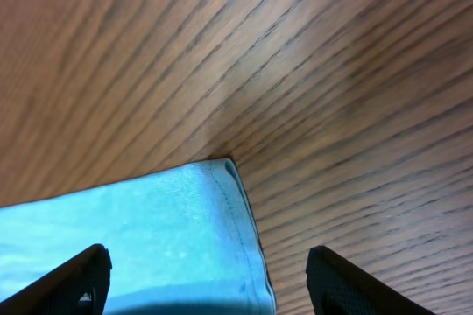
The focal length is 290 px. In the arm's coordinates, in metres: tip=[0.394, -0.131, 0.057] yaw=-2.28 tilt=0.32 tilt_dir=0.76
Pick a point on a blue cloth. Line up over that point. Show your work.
Blue cloth: pixel (168, 218)
Going straight down, the gripper lands at: (246, 177)
Gap right in the image ~ -0.047 m
Gap up in the image ~ -0.037 m
Image right, in the arm's axes = (cos(yaw), sin(yaw)) = (cos(-2.28), sin(-2.28)) = (-0.651, -0.759)
Image up, in the arm's axes = (-sin(yaw), cos(yaw)) = (0.759, -0.651)
Move = gap right * image right + gap up * image up = -0.047 * (-0.651, -0.759) + (-0.037) * (0.759, -0.651) = (0.003, 0.060) m
Goal = tip + move = (0.394, -0.131) + (0.003, 0.060) = (0.397, -0.071) m
Distance to move = sqrt(0.003**2 + 0.060**2) = 0.060 m
Lined up already (within 0.02 m)? 0.060 >= 0.02, so no
